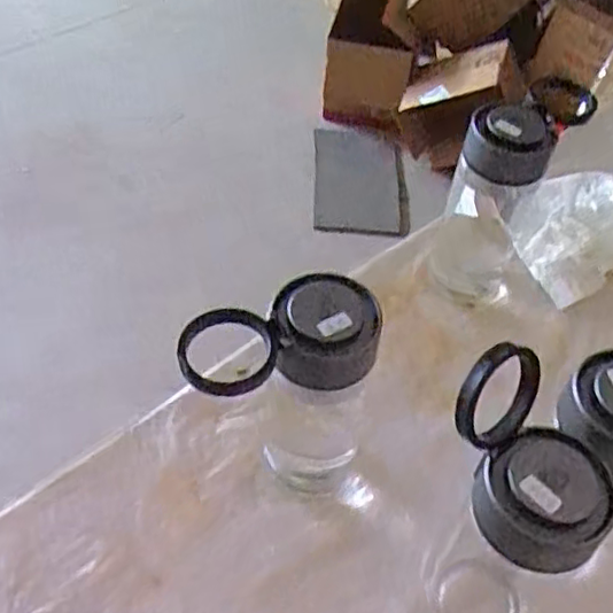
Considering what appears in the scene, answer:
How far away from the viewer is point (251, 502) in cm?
53.5

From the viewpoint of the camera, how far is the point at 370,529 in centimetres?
53.4

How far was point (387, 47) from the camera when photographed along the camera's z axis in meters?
1.95

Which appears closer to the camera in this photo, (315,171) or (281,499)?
(281,499)

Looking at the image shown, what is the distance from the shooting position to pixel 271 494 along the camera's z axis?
539 millimetres

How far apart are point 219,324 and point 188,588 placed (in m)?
0.19

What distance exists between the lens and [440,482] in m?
0.55

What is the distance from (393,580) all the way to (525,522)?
172mm

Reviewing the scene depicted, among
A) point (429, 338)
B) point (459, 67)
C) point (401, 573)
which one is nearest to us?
point (401, 573)

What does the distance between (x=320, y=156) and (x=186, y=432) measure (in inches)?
60.43

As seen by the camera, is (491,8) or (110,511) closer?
(110,511)

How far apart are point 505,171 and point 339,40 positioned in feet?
4.99

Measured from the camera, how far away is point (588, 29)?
6.583ft

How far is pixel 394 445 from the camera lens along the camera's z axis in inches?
22.51

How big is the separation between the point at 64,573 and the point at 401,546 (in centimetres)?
23.4

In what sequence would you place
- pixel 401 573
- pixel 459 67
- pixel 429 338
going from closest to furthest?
pixel 401 573 < pixel 429 338 < pixel 459 67

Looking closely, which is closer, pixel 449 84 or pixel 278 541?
pixel 278 541

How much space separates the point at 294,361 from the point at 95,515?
0.21 metres

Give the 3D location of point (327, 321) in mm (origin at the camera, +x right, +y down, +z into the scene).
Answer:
(12, 9, 422)

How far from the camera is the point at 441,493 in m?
0.55

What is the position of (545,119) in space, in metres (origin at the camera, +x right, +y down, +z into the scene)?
(0.184, -0.144, 0.559)

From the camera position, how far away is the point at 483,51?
188.3 cm

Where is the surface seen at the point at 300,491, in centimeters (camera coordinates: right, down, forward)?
(-0.5, 13.6, 54.0)
